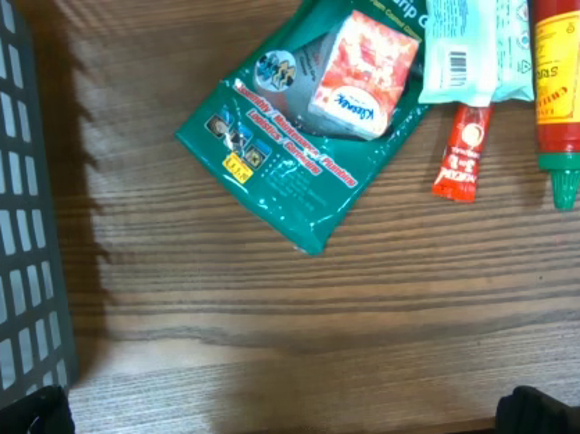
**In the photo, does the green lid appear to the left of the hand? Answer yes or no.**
No.

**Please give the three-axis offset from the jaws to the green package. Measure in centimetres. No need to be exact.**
right 1; up 1; forward 26

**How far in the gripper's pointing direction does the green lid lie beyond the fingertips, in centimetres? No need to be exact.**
25

